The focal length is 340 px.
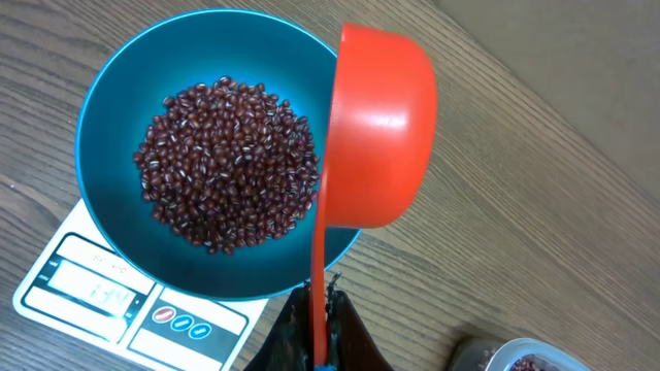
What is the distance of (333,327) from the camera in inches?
2.79

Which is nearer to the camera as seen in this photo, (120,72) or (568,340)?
(120,72)

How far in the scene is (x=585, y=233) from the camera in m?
0.407

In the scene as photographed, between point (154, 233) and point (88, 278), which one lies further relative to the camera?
point (88, 278)

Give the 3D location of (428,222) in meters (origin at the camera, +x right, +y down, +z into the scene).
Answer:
(0.103, 0.039, 0.339)

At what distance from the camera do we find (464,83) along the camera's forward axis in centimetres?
37.2

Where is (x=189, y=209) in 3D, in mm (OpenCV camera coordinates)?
(-90, 17, 217)

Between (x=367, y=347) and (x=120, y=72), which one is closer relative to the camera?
(x=367, y=347)

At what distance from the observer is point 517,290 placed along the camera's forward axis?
1.200 feet

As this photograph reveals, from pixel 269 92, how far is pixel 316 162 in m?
0.063

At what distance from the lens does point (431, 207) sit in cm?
34.2

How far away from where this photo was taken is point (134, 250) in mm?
175

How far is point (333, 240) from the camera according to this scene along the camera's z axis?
0.211m

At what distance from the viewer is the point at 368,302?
31.0cm

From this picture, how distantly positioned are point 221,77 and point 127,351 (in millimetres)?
206

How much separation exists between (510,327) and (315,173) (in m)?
0.282

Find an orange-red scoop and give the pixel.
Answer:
(384,130)

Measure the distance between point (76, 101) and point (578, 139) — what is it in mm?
536
